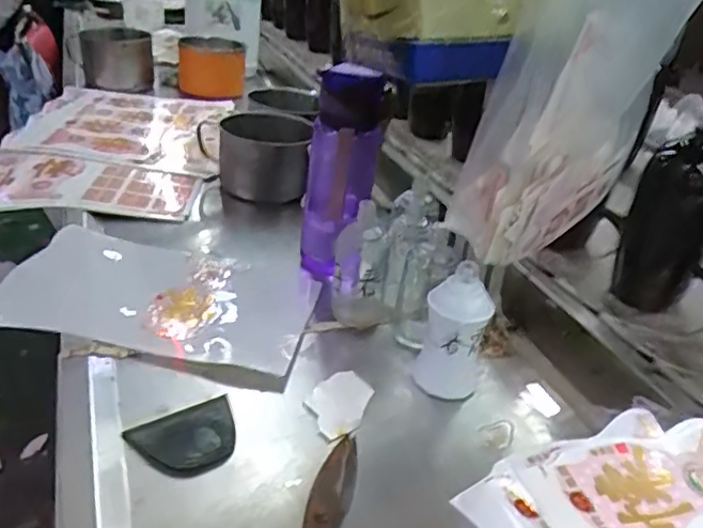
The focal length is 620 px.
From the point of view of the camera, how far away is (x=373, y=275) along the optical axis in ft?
1.940

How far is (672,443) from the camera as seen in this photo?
43.4cm

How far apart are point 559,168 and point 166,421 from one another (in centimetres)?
35.6

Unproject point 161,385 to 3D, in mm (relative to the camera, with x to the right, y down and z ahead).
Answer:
(-155, 99, 505)

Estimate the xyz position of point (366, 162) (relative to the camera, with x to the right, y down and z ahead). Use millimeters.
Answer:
(16, -106, 646)

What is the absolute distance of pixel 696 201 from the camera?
23.30 inches

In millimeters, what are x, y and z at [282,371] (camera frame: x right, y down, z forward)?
(-61, 95, 544)

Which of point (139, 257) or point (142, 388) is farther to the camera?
point (139, 257)

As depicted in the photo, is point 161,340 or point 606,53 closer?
point 606,53

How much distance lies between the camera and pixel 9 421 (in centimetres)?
132.6

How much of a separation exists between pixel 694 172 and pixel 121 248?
0.587 m

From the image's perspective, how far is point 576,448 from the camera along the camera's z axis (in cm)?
41.8

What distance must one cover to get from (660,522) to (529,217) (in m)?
0.226

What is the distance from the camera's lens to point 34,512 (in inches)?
39.49

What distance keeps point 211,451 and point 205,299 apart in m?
0.195

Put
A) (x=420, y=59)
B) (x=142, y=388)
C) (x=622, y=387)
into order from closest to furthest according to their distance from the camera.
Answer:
(x=420, y=59) < (x=142, y=388) < (x=622, y=387)

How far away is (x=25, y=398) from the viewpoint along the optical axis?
1.332 m

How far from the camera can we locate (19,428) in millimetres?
1320

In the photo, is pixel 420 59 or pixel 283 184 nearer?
pixel 420 59

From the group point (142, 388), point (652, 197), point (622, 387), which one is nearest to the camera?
point (142, 388)

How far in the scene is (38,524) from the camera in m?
0.990

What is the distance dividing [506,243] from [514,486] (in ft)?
0.646

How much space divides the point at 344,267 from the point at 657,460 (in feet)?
1.019
